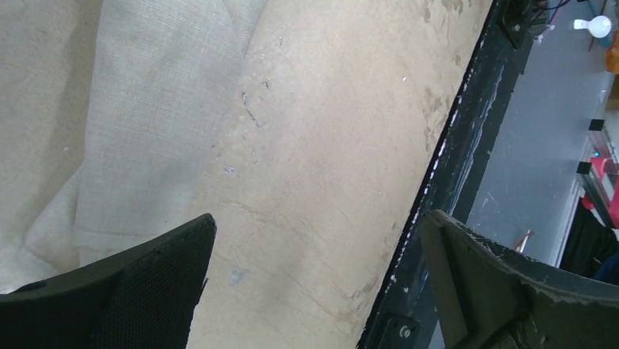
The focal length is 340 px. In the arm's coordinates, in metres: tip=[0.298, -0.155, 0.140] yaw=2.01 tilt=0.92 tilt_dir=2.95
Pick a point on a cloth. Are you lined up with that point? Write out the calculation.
Cloth: at (179, 13)
Spot straight below the gripper: (218, 176)
Offset right in the image ~ -0.032 m
Offset up in the image ~ 0.100 m
Image right, in the arm's axes = (cos(yaw), sin(yaw)) = (cos(2.01), sin(2.01)) = (-0.425, 0.905)
Image up, in the arm's axes = (-sin(yaw), cos(yaw)) = (-0.905, -0.425)
Move = offset right * image right + offset up * image up = -0.032 * (-0.425, 0.905) + 0.100 * (-0.905, -0.425) = (-0.077, -0.071) m
Goal = tip + move = (0.298, -0.155) + (-0.077, -0.071) = (0.221, -0.226) m
Distance to move = sqrt((-0.077)**2 + (-0.071)**2) = 0.105 m
Lined up (within 0.02 m)? 0.105 >= 0.02, so no
